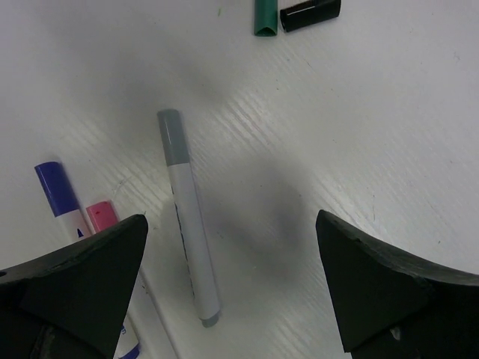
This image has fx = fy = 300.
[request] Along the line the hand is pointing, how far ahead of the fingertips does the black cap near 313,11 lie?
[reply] 8.6 centimetres in the pointing direction.
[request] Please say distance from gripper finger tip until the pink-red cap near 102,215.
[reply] Roughly 7.3 centimetres.
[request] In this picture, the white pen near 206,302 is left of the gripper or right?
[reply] That's left.
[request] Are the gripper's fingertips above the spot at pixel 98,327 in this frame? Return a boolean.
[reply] True.
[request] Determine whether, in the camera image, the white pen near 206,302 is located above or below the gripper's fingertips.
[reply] The white pen near 206,302 appears below the gripper's fingertips in the camera image.
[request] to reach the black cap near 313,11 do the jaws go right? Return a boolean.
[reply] true
